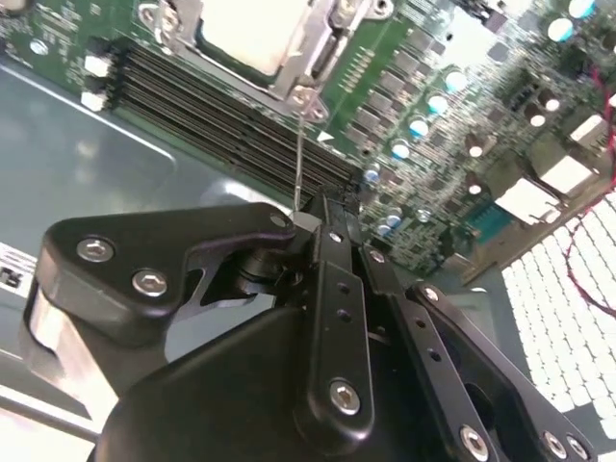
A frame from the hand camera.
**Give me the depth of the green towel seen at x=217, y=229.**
not in view

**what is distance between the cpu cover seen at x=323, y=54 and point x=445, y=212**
11.0 cm

